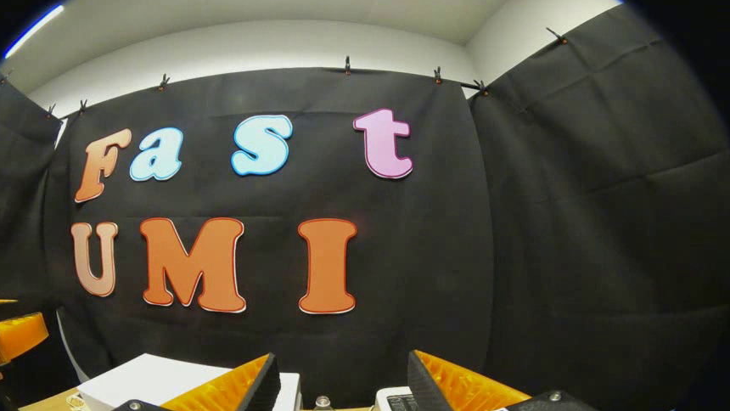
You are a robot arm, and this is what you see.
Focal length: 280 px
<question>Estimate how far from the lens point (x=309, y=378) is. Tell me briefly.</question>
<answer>Somewhere near 60.0 centimeters.</answer>
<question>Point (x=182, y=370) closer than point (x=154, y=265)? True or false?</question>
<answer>true</answer>
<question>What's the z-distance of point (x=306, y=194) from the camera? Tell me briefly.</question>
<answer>Its depth is about 74.1 centimeters.</answer>
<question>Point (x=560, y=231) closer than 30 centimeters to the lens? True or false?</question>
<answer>false</answer>
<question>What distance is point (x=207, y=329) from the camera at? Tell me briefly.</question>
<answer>The camera is 58.5 centimeters from point (x=207, y=329).</answer>
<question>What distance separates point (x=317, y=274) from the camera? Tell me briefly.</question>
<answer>It's roughly 68.7 centimeters from the lens.</answer>
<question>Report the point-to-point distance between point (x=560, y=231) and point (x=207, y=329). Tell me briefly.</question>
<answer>roughly 103.2 centimeters</answer>
